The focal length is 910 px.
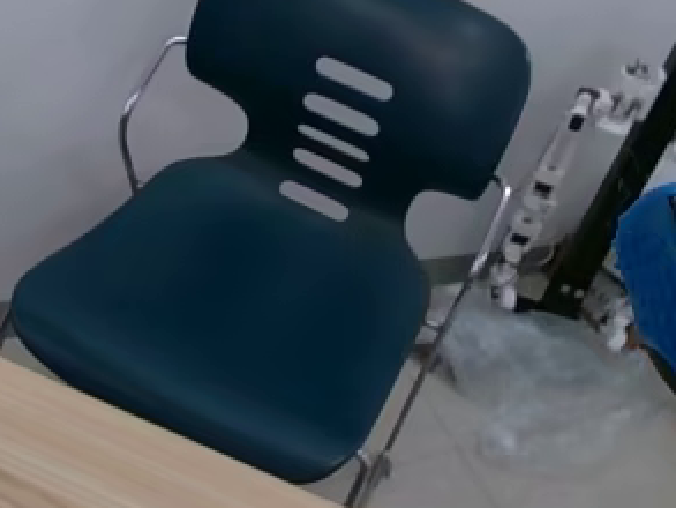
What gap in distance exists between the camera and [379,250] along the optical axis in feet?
4.272

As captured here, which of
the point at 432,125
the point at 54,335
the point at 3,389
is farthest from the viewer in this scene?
the point at 432,125

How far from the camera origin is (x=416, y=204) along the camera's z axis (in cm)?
178.6

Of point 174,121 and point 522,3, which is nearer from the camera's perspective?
point 174,121

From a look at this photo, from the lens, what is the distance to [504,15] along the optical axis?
1556 millimetres

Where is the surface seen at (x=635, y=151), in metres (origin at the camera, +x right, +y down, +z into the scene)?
(0.548, -0.190, 1.653)

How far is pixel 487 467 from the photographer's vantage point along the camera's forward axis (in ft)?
5.447

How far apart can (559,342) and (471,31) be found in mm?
882

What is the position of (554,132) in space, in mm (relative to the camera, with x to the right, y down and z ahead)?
(439, -247, 1819)

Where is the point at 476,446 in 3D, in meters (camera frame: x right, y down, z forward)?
(0.255, 0.353, 1.692)

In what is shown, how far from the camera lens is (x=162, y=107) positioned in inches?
53.29

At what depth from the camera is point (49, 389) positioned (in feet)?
1.912

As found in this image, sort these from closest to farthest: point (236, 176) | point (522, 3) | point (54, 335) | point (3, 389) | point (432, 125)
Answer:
point (3, 389), point (54, 335), point (432, 125), point (236, 176), point (522, 3)

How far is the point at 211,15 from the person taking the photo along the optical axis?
1175 millimetres

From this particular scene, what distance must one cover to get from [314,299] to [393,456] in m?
0.526

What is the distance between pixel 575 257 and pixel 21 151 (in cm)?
109.9

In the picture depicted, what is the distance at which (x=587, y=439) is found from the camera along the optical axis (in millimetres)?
1788

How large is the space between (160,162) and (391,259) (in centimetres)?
40.6

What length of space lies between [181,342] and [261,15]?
438 mm

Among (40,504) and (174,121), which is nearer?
(40,504)

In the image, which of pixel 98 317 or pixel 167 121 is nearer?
pixel 98 317

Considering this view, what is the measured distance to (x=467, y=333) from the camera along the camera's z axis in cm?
178.8
